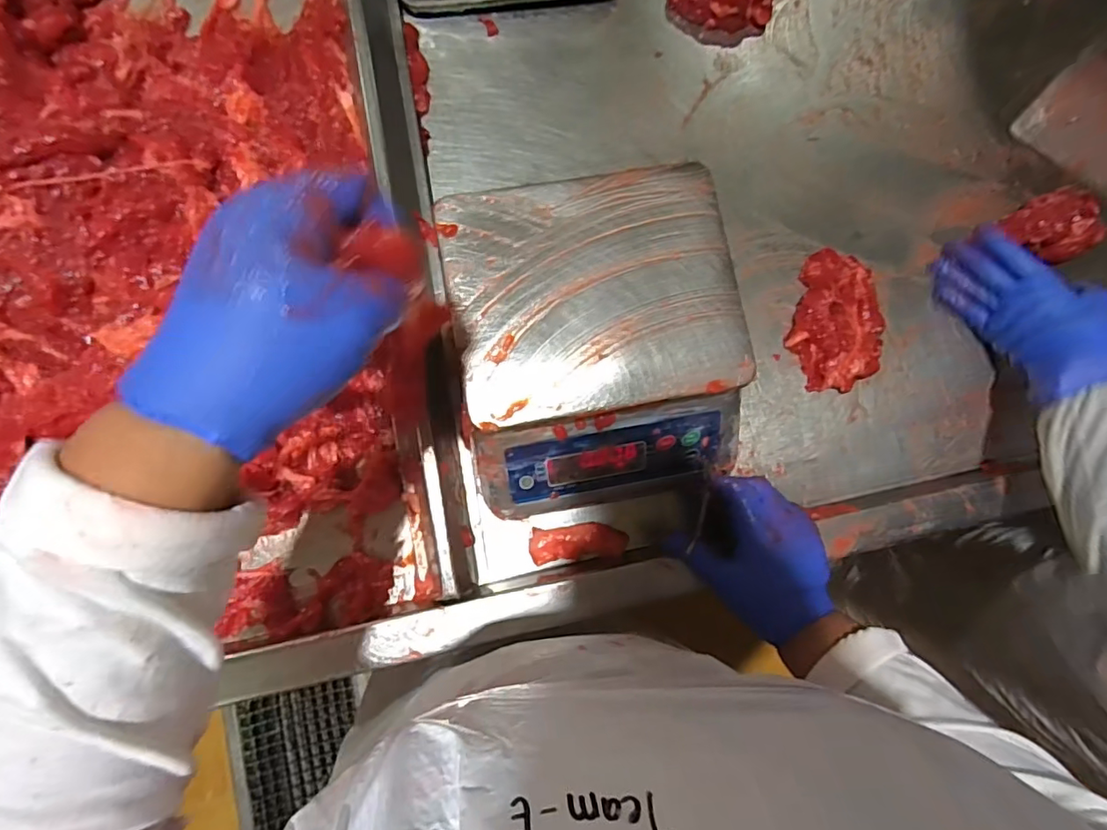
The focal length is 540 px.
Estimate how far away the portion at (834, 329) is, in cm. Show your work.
Endpoints: (826, 247), (826, 390)
True span ≈ 13.8 cm
Apparent span = 390 - 247 = 143 px
Distance from the camera = focal length × true span / apparent span = 540 × 13.8 / 143 = 52.1 cm
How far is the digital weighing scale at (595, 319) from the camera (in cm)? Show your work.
Endpoints: (583, 176), (630, 496)
True span ≈ 26.6 cm
Apparent span = √((630 - 583)² + (496 - 176)²) = 323 px
Distance from the camera = focal length × true span / apparent span = 540 × 26.6 / 323 = 44.5 cm
